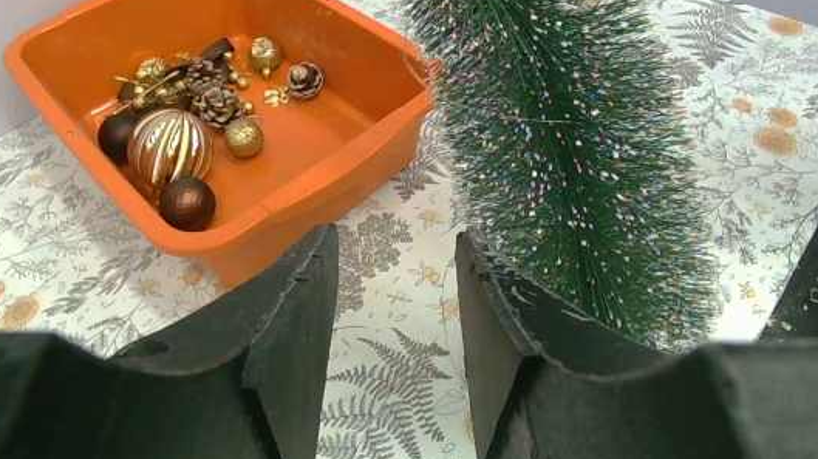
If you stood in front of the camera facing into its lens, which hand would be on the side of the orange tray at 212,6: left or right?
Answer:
right
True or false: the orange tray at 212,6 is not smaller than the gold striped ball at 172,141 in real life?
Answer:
true
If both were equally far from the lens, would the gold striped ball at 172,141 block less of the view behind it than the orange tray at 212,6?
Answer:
yes
